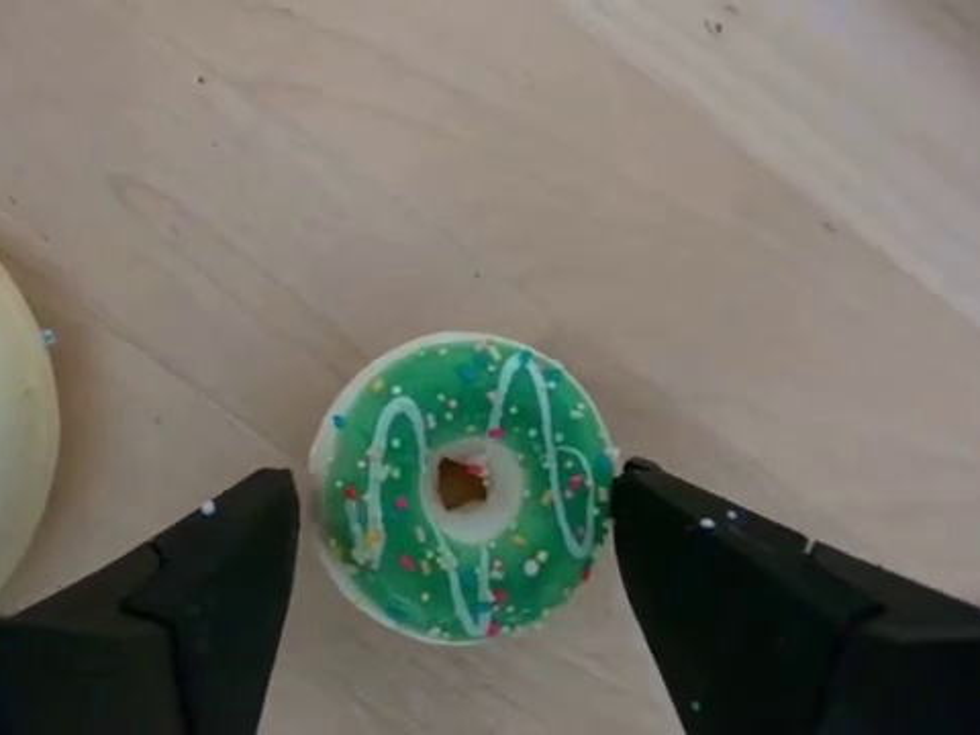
**Tell me how wide the small green donut is. [inches]**
1.7 inches.

**distance from camera to the small green donut? [inches]**
4.0 inches.

